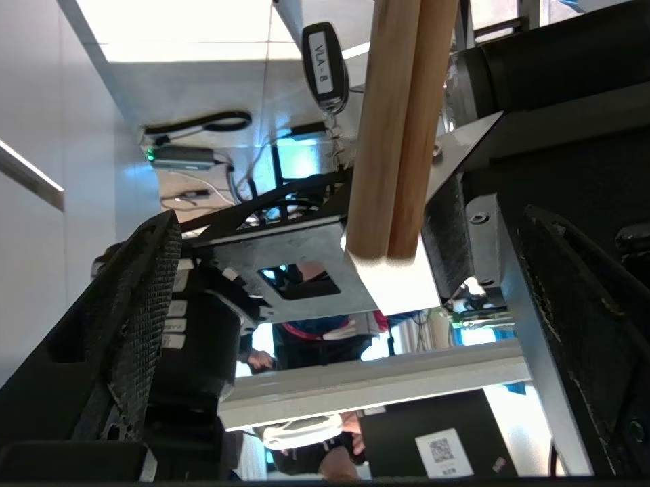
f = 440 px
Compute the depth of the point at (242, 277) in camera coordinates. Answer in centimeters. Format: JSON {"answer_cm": 35}
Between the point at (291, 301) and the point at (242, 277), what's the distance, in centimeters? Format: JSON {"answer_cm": 5}
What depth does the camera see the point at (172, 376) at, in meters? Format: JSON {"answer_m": 0.31}
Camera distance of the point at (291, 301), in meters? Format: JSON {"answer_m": 0.38}
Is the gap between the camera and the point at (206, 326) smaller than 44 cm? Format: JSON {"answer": true}
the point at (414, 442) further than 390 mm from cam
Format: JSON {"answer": true}
